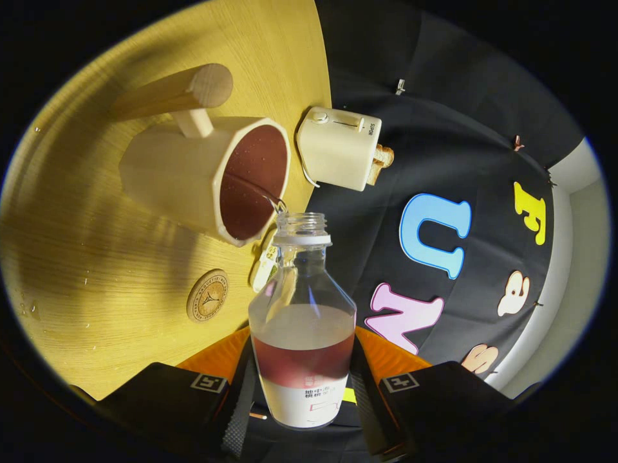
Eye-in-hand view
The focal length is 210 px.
How far is the surface at x=387, y=272 from where the picture was taken?
A. 0.38 m
B. 0.21 m
C. 0.12 m
D. 0.68 m
D
Tell me the distance from the viewpoint to the surface at x=230, y=250.
A. 0.48 m
B. 0.81 m
C. 0.28 m
D. 1.37 m
C
In terms of depth, which comes first from the camera: the surface at x=331, y=263 or the surface at x=280, y=134?
A. the surface at x=280, y=134
B. the surface at x=331, y=263
A
Tell me the distance from the viewpoint to the surface at x=237, y=125.
A. 0.17 m
B. 0.12 m
C. 0.06 m
D. 0.08 m
D
Give the depth of the surface at x=453, y=191 relative to the camera.
A. 5.40 m
B. 1.40 m
C. 0.71 m
D. 2.75 m
C
What's the distance to the surface at x=423, y=139 from the camera position?
A. 1.60 m
B. 0.37 m
C. 3.30 m
D. 0.77 m
D
